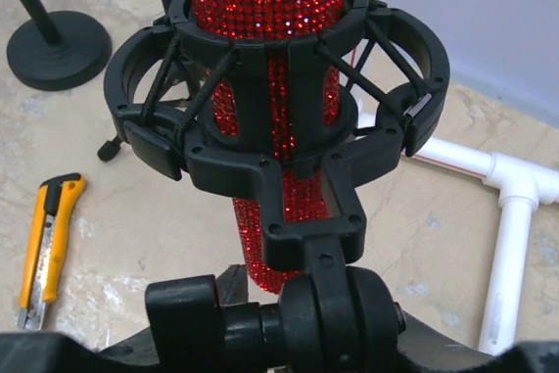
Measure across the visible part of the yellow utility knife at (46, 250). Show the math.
Actual size ≈ 3.2 cm
Edge pixels: (28, 245), (65, 255)
Size in the image = √((65 − 28)² + (255 − 245)²) = 38 px
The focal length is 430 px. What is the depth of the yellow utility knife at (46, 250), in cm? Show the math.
Distance = focal length × actual size ÷ size in the image = 430 × 3.2 ÷ 38 = 36.2 cm
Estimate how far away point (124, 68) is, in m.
0.131
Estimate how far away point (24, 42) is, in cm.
46.4
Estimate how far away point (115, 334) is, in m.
0.351
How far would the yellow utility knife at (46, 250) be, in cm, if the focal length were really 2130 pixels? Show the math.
Distance = focal length × actual size ÷ size in the image = 2130 × 3.2 ÷ 38 = 179.4 cm
